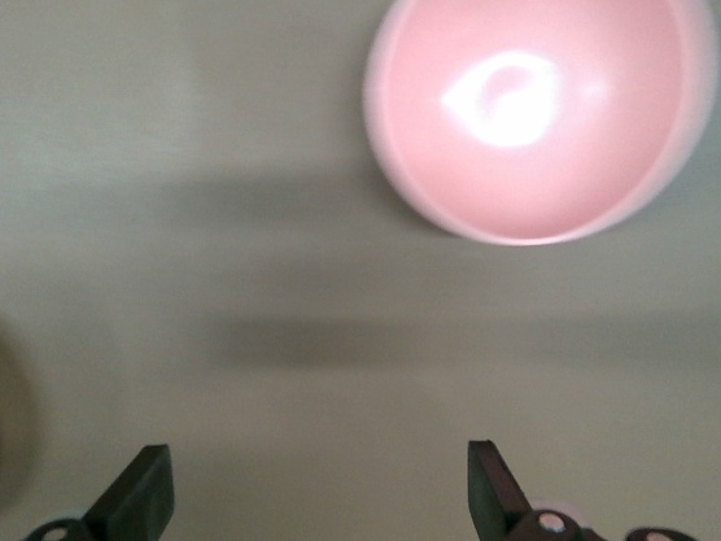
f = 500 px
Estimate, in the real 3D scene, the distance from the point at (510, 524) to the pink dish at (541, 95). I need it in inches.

8.3 in.

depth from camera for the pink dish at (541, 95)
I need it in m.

0.253 m.

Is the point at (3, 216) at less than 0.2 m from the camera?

No.

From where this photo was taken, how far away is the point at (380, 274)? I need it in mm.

293 mm.

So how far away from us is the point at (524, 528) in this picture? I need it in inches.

4.1 in.

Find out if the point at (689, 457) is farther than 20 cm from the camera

Yes.

